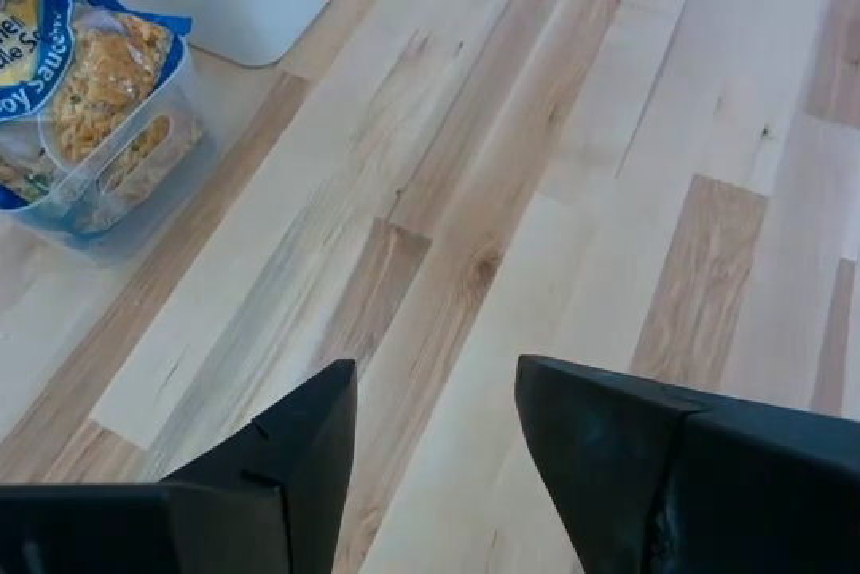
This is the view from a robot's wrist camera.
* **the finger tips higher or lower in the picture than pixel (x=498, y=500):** higher
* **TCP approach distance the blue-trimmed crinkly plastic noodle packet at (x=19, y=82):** 16 cm
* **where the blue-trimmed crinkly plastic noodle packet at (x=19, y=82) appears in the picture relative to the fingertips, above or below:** above
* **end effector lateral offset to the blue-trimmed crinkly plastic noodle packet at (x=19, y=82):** 18 cm to the left
